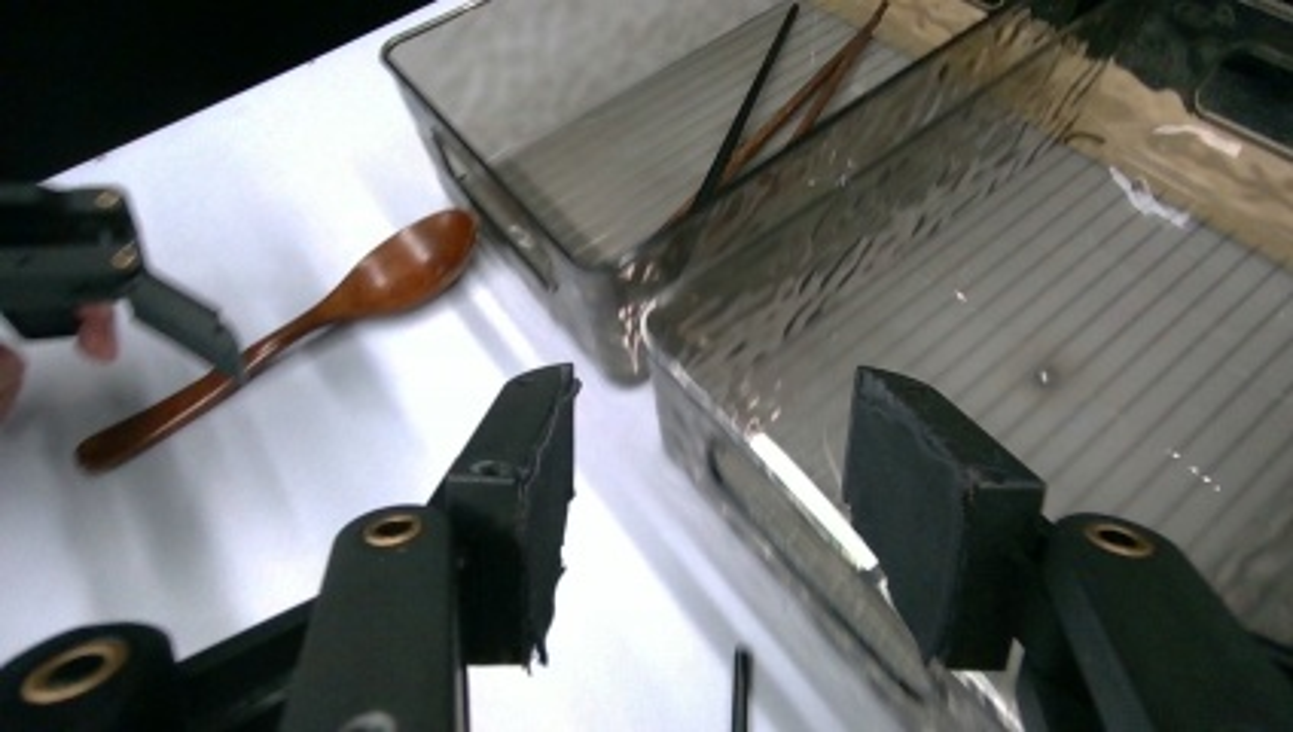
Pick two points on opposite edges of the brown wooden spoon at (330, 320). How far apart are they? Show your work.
Real size ≈ 17.8 cm
Opposite edges: (109, 469), (474, 225)
Size in pixels = √((474 − 109)² + (469 − 225)²) = 439 px
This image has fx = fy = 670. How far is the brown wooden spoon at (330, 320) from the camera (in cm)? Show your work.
Depth = focal length × real size / size in pixels = 670 × 17.8 / 439 = 27.2 cm
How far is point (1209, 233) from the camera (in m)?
0.275
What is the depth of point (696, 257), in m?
0.220
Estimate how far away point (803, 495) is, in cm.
15.4
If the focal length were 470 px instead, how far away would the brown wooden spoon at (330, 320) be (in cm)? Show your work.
Depth = focal length × real size / size in pixels = 470 × 17.8 / 439 = 19.1 cm
